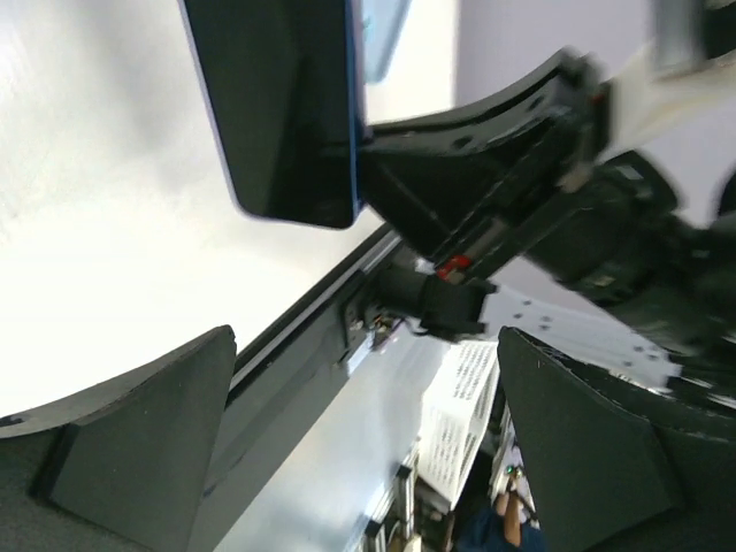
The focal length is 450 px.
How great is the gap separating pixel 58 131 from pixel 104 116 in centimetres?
2.5

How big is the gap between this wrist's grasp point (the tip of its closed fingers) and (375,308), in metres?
0.434

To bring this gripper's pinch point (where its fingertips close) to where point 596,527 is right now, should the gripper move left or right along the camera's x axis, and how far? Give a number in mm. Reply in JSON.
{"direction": "right", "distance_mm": 44}

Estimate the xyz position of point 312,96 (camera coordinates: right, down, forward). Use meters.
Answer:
(-0.025, -0.080, 0.193)

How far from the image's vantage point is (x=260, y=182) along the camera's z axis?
23.2 cm

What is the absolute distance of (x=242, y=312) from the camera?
1.219 feet

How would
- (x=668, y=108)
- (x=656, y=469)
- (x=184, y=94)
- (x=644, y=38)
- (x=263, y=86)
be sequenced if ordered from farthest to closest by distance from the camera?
(x=644, y=38), (x=184, y=94), (x=263, y=86), (x=668, y=108), (x=656, y=469)

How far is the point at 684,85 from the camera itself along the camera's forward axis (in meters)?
0.141

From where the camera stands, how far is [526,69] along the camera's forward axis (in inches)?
25.87

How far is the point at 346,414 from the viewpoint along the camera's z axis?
602 millimetres

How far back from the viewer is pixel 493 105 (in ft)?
0.645

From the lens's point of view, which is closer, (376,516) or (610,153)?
(610,153)

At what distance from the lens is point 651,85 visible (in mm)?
148

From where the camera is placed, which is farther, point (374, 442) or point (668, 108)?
point (374, 442)

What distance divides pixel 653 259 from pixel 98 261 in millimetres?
279

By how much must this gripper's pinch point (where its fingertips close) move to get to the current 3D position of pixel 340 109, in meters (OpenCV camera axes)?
(-0.011, -0.092, 0.045)

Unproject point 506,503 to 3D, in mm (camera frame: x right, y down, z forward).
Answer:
(821, 1326, 2706)

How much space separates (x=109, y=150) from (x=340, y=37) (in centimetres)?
14.9

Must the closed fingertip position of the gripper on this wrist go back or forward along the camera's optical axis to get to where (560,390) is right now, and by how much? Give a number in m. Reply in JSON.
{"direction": "back", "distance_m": 0.050}

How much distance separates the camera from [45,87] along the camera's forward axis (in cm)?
20.9

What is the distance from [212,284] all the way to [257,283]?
5.1 centimetres

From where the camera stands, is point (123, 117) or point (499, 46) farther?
point (499, 46)

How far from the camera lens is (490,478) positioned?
2.886m

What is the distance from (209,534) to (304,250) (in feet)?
0.880

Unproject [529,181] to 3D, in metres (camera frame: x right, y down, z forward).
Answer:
(0.061, -0.039, 0.174)

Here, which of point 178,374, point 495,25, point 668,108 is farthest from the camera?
point 495,25

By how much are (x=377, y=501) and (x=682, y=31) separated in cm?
83.3
